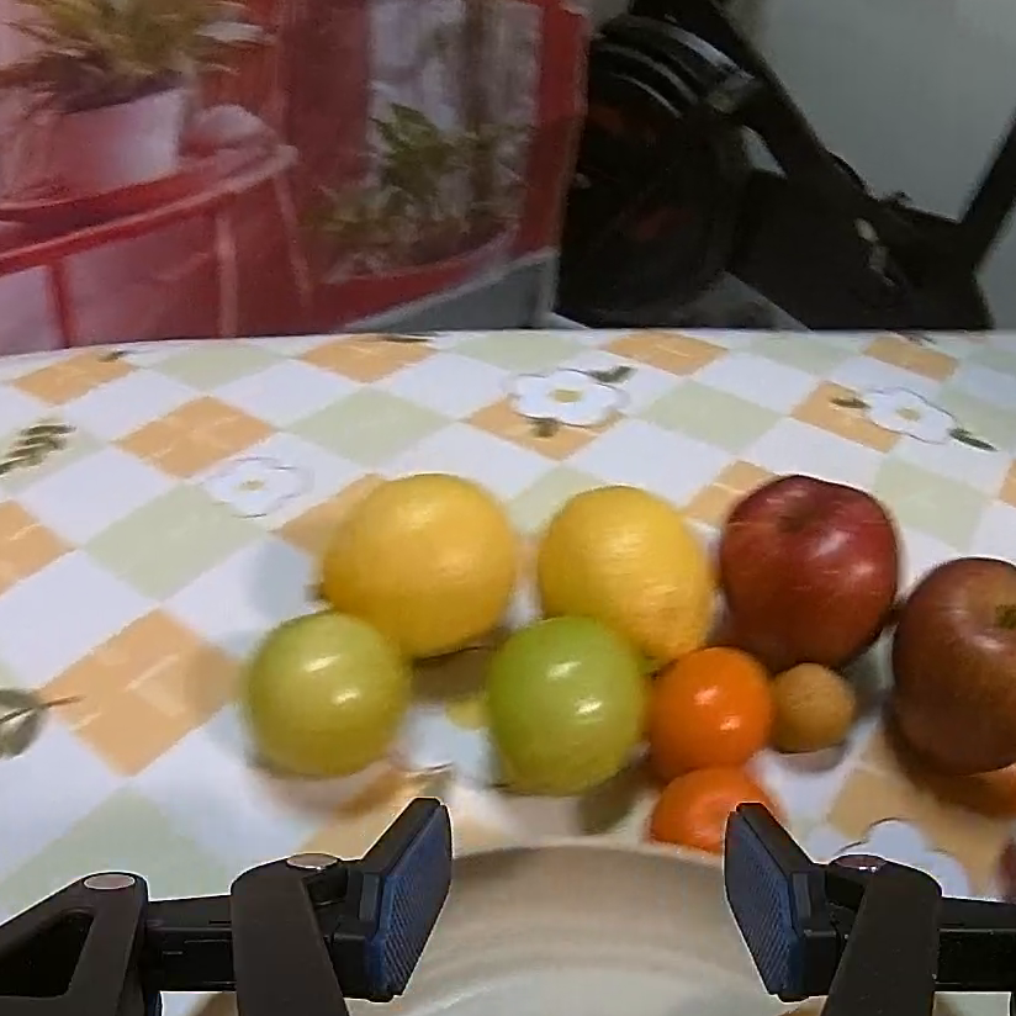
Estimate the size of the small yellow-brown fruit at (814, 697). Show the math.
Physical span ≈ 2.6 cm
Edge pixels: (814, 663), (814, 750)
Span in pixels = 750 - 663 = 87 px
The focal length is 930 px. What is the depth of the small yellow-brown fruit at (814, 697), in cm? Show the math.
Depth = focal length × physical span / span in pixels = 930 × 2.6 / 87 = 27.8 cm
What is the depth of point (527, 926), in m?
0.214
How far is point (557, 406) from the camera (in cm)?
42.7
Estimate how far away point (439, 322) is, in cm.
121.6
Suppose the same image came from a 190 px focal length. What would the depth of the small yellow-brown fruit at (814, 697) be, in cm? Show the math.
Depth = focal length × physical span / span in pixels = 190 × 2.6 / 87 = 5.7 cm
